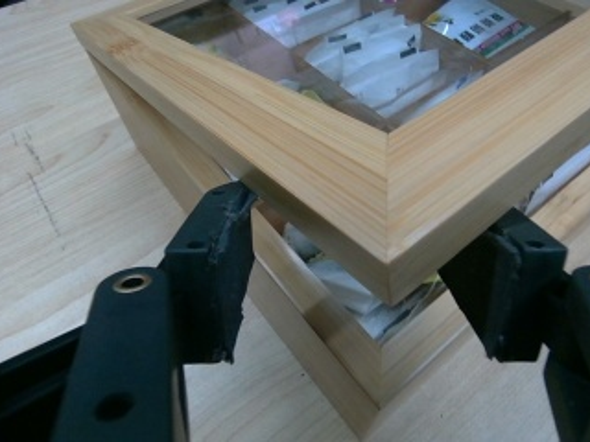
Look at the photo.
Query: The spot at pixel (194, 396) further away than the spot at pixel (502, 172)? (yes/no)
Result: yes
Query: Which one's nearer, the spot at pixel (144, 227) or the spot at pixel (349, 372)?
Result: Looks like the spot at pixel (349, 372).
Query: please estimate depth for the spot at pixel (439, 201)
Result: Estimated at 74 mm.
Query: dist the spot at pixel (190, 205) to the spot at pixel (439, 201)?
Result: I get 161 mm.
Query: depth from camera for the spot at pixel (153, 197)
Result: Approximately 251 mm.
Query: Between the spot at pixel (194, 396) and the spot at pixel (153, 197), how far is it?
Result: 123 mm
